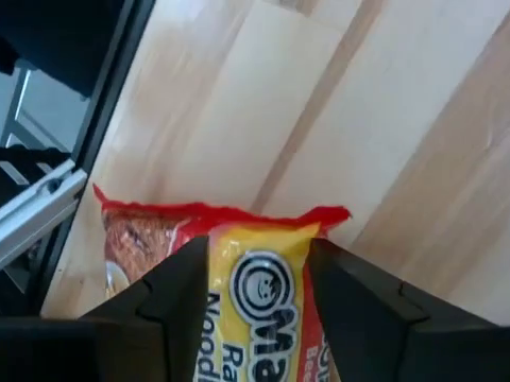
What move in the plane normal to the approach direction makes the tool tip face the packet head-on? Round it. Answer in a sentence.
The offset is 0 cm right and 3 cm down.
